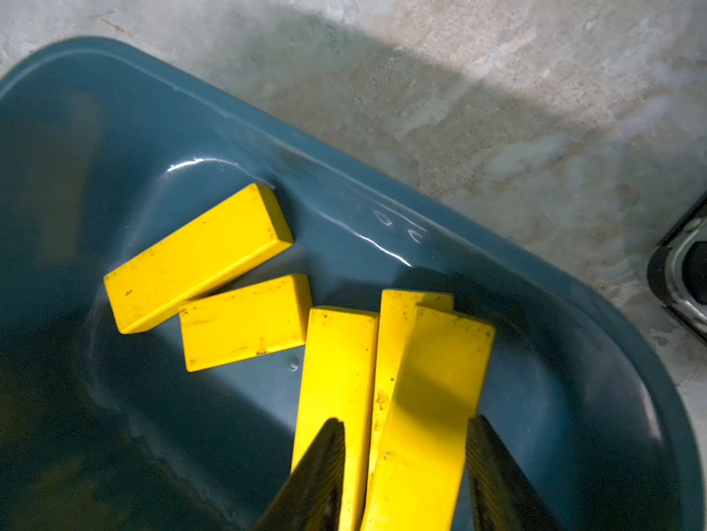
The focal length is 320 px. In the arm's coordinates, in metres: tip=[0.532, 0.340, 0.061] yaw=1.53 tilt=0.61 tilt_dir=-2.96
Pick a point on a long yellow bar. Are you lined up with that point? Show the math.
Long yellow bar: pixel (338, 370)
Spot straight below the gripper: (402, 419)
Offset right in the image ≈ -0.027 m
Offset up in the image ≈ 0.012 m
Image right, in the arm's axes = (cos(yaw), sin(yaw)) = (cos(1.53), sin(1.53)) = (0.041, 0.999)
Image up, in the arm's axes = (-sin(yaw), cos(yaw)) = (-0.999, 0.041)
Move = offset right × image right + offset up × image up = -0.027 × (0.041, 0.999) + 0.012 × (-0.999, 0.041) = (-0.013, -0.026) m
Goal = tip + move = (0.532, 0.340) + (-0.013, -0.026) = (0.519, 0.314) m
Distance to move = √((-0.013)² + (-0.026)²) = 0.029 m
Lined up (within 0.02 m)? 0.029 ≥ 0.02, so no
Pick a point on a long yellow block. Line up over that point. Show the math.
Long yellow block: pixel (240, 234)
Spot straight below the gripper: (402, 419)
Offset right in the image ≈ -0.073 m
Offset up in the image ≈ 0.062 m
Image right, in the arm's axes = (cos(yaw), sin(yaw)) = (cos(1.53), sin(1.53)) = (0.041, 0.999)
Image up, in the arm's axes = (-sin(yaw), cos(yaw)) = (-0.999, 0.041)
Move = offset right × image right + offset up × image up = -0.073 × (0.041, 0.999) + 0.062 × (-0.999, 0.041) = (-0.065, -0.070) m
Goal = tip + move = (0.532, 0.340) + (-0.065, -0.070) = (0.467, 0.270) m
Distance to move = √((-0.065)² + (-0.070)²) = 0.096 m
Lined up before the move (within 0.02 m)? 0.096 ≥ 0.02, so no
